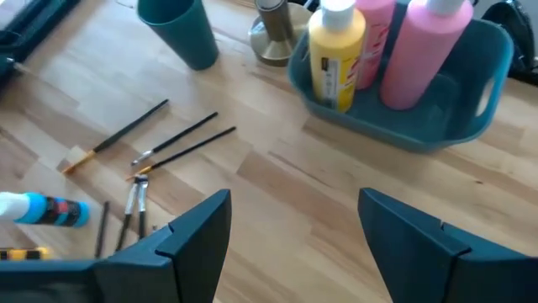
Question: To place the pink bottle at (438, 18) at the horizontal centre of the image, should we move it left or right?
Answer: Left

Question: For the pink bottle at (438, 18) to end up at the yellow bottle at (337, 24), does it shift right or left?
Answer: Left

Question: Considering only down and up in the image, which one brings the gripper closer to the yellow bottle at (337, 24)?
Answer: Up

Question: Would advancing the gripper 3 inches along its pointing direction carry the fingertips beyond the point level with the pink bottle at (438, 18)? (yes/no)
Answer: No

